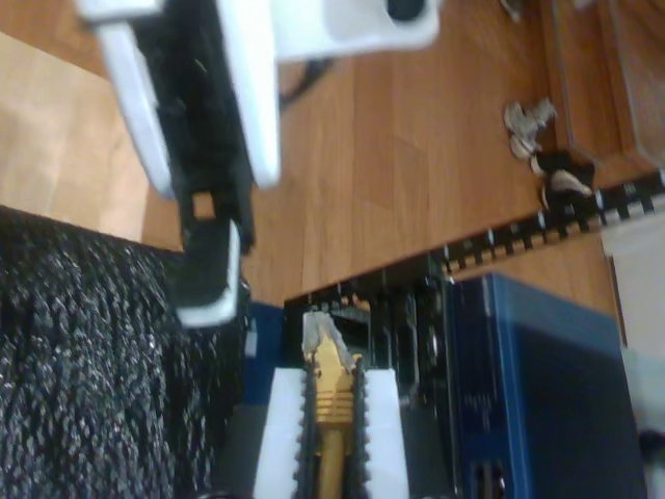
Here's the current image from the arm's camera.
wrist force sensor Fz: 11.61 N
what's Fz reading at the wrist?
The wrist Fz reading is 11.61 N.

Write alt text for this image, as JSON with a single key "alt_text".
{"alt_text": "Wrist camera view of a robot gripper near a black rack and a dark blue box, with a wood floor and shoes in the background"}

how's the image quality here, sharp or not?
Soft and blurry, low detail

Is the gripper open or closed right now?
The white fingers at the bottom look closed around a yellow connector or cable.

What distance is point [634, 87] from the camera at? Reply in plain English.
In camera coordinates, point [634, 87] has a depth of 9.0 ft.

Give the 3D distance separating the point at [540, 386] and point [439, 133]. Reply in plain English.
The estimated distance from point [439, 133] to the point at [540, 386] is 6.3 ft.

